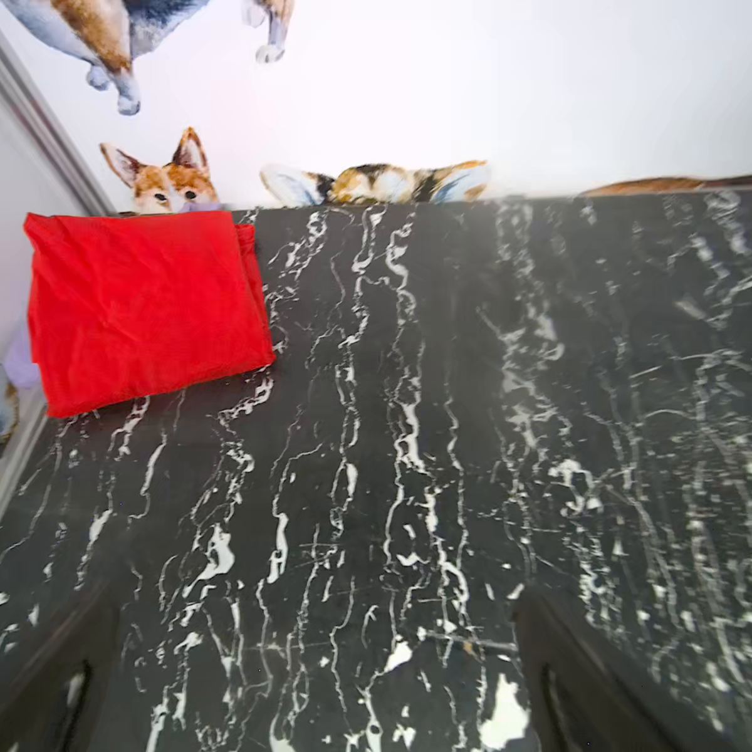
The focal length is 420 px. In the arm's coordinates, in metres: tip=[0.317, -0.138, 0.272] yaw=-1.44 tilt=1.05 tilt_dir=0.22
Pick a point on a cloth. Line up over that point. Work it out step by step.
Cloth: pixel (149, 319)
Spot straight below the gripper: (372, 640)
Offset right in the image ≈ -0.206 m
Offset up in the image ≈ 0.265 m
Image right, in the arm's axes = (cos(yaw), sin(yaw)) = (cos(-1.44), sin(-1.44)) = (0.130, -0.991)
Image up, in the arm's axes = (-sin(yaw), cos(yaw)) = (0.991, 0.130)
Move = offset right · image right + offset up · image up = -0.206 · (0.130, -0.991) + 0.265 · (0.991, 0.130) = (0.236, 0.239) m
Target = tip + move = (0.317, -0.138) + (0.236, 0.239) = (0.553, 0.101) m
Length of the move = √(0.236² + 0.239²) = 0.336 m
Lined up to begin with (within 0.02 m)? 0.336 ≥ 0.02, so no
